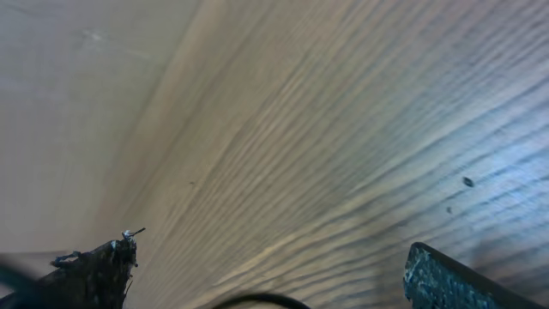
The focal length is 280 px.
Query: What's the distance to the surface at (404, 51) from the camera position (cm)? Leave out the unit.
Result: 16.7
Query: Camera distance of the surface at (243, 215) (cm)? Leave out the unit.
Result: 25.8
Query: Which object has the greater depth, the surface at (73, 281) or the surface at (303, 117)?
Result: surface at (303, 117)
